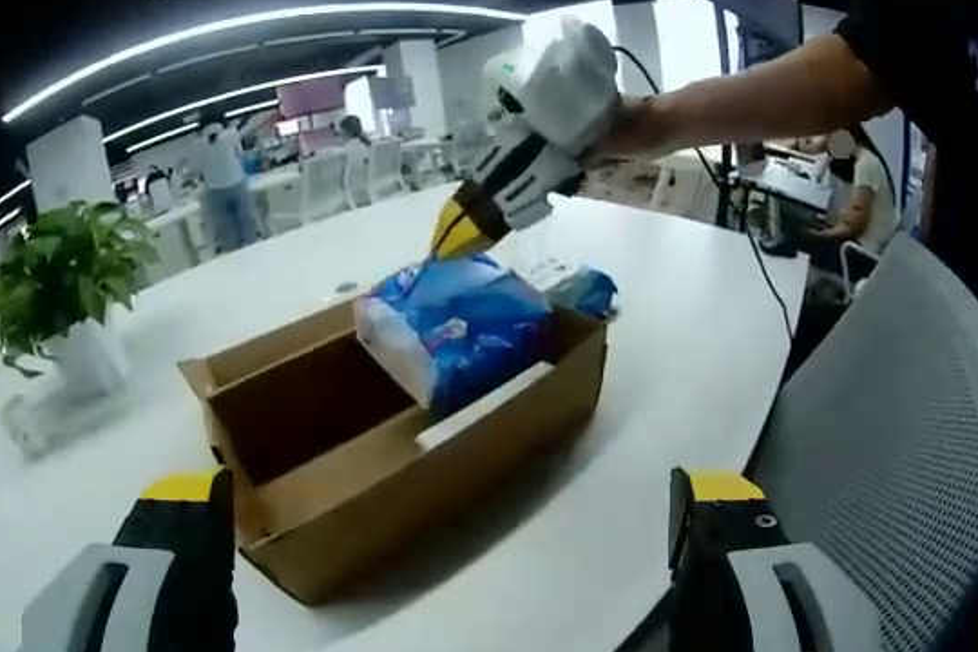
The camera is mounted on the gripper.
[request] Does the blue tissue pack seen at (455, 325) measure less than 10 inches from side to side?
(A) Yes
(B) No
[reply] A
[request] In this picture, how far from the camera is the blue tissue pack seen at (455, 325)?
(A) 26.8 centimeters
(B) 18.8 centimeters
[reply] A
